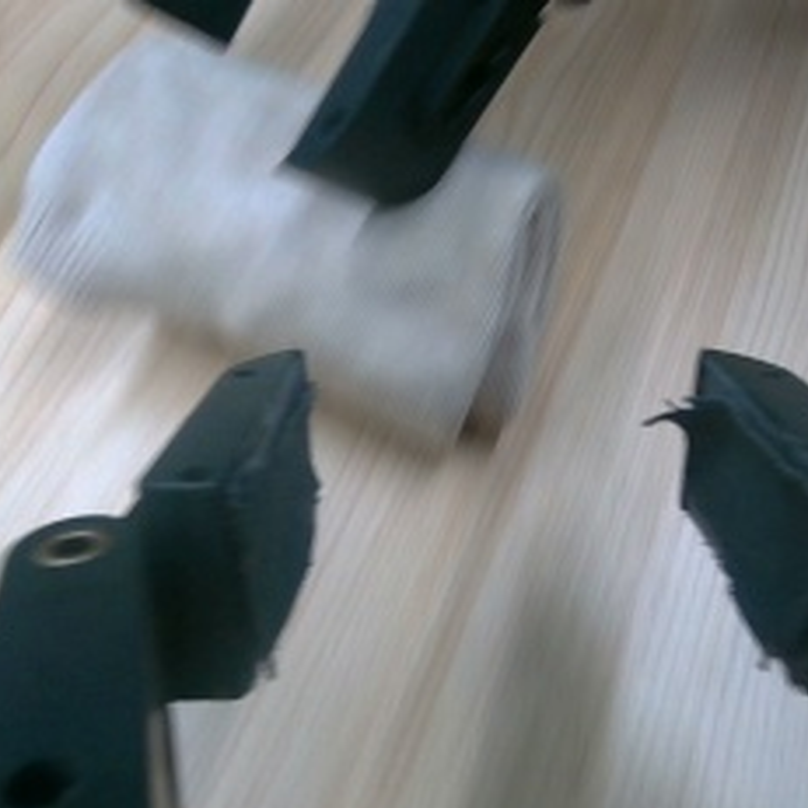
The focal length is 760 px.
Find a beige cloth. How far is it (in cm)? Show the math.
Position in the image: (173, 225)
Edge pixels: (46, 146), (539, 326)
Size in the image = sqrt((539 - 46)^2 + (326 - 146)^2) = 525 px
Physical size: about 9.5 cm
Distance = focal length * physical size / size in the image = 760 * 9.5 / 525 = 13.8 cm
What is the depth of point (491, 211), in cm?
13.2
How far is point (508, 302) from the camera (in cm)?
13.6
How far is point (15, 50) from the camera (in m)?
0.209
